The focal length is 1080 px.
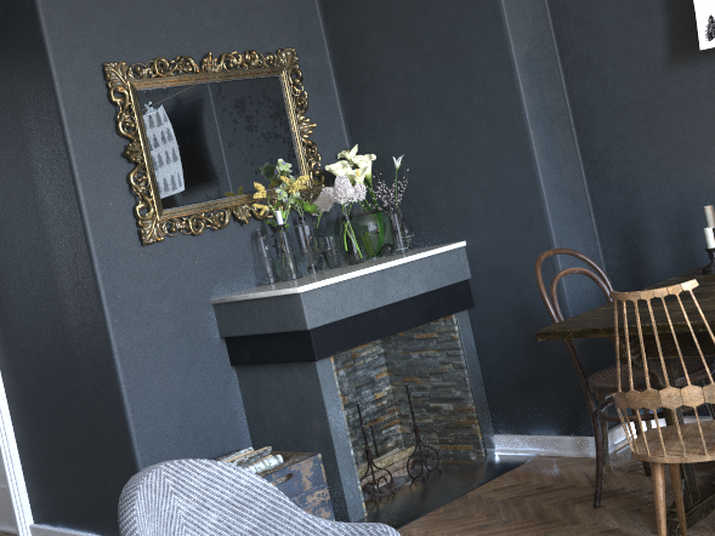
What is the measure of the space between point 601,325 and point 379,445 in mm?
2081

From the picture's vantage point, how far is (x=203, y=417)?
4563mm

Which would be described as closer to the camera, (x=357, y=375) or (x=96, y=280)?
(x=96, y=280)

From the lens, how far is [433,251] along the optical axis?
4.71 meters

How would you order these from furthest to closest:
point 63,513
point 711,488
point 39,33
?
point 63,513 > point 39,33 > point 711,488

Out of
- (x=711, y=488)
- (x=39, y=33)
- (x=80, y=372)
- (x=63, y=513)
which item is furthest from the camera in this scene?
(x=63, y=513)

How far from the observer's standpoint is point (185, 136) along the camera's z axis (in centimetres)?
461

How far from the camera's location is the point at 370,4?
4974 millimetres

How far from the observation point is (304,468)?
4148 millimetres

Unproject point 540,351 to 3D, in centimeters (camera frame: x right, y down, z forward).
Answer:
(79, 36, 467)

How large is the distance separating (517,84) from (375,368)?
155 cm

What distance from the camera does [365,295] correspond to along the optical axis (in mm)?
4428

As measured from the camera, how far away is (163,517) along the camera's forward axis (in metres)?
2.15

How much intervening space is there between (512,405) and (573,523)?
1.09m

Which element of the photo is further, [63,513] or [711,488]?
[63,513]

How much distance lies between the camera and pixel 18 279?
4798mm

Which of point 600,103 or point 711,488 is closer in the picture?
point 711,488

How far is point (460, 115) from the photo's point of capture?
472 centimetres

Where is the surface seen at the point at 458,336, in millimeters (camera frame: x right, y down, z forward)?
(451, 306, 4861)

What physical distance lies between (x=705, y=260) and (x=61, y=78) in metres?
2.69

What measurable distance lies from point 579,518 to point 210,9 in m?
2.68

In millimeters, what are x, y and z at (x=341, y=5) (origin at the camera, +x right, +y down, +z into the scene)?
(-76, -1263, 5112)

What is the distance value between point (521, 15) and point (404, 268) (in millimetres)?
1182
